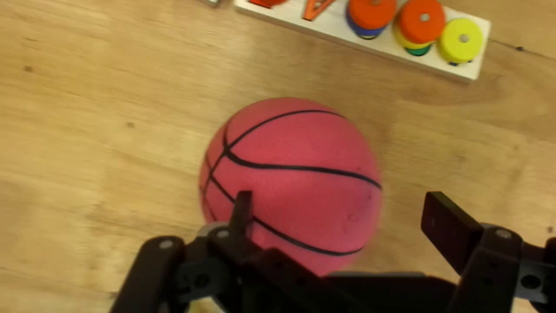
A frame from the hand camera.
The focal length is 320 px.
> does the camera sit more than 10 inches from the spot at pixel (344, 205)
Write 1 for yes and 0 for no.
0
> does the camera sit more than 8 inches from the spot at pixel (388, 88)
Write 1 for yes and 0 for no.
1
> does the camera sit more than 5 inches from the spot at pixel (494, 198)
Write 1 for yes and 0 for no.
1
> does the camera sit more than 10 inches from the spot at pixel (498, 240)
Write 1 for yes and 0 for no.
0
